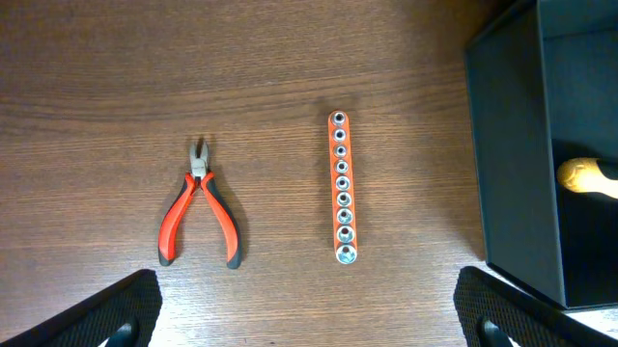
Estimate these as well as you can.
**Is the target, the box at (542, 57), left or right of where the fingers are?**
right

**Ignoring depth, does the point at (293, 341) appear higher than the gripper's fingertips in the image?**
no

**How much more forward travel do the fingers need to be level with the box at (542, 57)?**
11.4 centimeters

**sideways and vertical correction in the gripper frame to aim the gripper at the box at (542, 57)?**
right 13.0 centimeters, up 5.5 centimeters

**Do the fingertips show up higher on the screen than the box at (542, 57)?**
no

